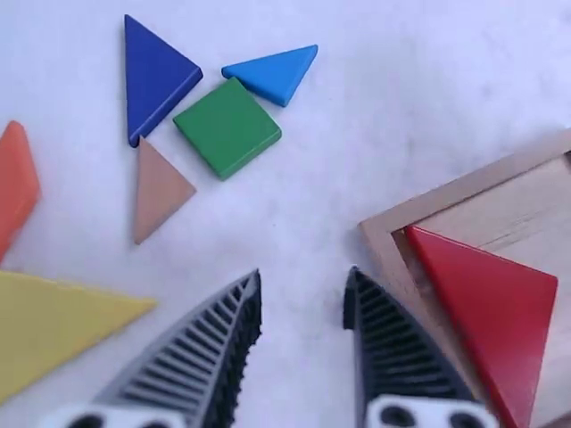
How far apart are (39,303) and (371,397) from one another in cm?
14.5

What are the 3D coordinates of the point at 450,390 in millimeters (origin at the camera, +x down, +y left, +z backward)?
(35, -33, -82)

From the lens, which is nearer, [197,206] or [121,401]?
[121,401]

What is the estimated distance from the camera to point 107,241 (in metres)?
0.180

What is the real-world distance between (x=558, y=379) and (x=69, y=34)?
27.7cm

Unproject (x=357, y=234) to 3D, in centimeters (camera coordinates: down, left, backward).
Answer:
(0.8, -3.2, -18.2)

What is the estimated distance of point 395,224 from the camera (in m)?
0.179

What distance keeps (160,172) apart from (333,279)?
9.1 centimetres

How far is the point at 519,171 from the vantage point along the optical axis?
188 mm

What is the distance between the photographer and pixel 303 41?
0.665 ft

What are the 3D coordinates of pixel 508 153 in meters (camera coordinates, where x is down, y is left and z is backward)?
(-0.029, -0.104, -0.190)

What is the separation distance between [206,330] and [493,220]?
142mm

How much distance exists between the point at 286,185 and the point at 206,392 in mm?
116

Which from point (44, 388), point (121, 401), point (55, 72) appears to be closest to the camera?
point (121, 401)

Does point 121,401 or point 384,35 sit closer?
point 121,401

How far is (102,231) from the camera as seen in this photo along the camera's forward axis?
181 mm

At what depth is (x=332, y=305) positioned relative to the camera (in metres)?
0.175

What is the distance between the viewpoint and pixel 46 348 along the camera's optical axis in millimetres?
163

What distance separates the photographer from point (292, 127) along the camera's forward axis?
7.59 inches

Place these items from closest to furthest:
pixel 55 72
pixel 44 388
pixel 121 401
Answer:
pixel 121 401, pixel 44 388, pixel 55 72

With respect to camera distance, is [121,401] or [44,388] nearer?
[121,401]

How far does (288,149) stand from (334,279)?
64mm

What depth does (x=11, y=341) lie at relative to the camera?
0.535ft
